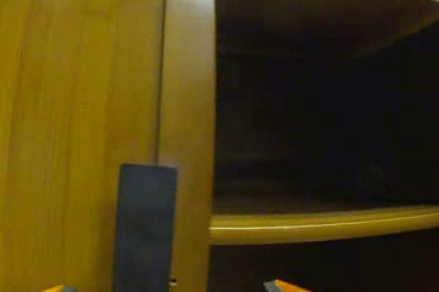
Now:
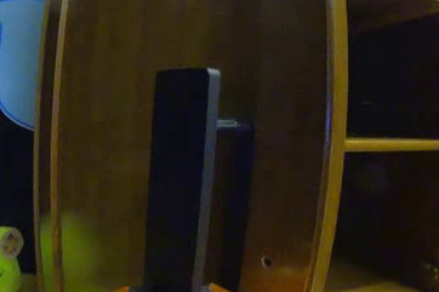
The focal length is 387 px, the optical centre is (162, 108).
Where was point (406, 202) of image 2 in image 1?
[397, 291]
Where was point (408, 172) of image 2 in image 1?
[399, 251]
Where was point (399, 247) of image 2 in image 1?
out of view
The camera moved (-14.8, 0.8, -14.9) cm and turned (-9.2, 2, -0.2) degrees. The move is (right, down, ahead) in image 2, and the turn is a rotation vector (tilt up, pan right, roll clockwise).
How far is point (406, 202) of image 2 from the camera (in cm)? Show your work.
In image 1: (397, 291)
Lens distortion: too large to triangulate
Depth by eye ≈ 55.5 cm
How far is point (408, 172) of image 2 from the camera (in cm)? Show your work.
In image 1: (399, 251)
Lens distortion: too large to triangulate
Depth by eye ≈ 56.2 cm
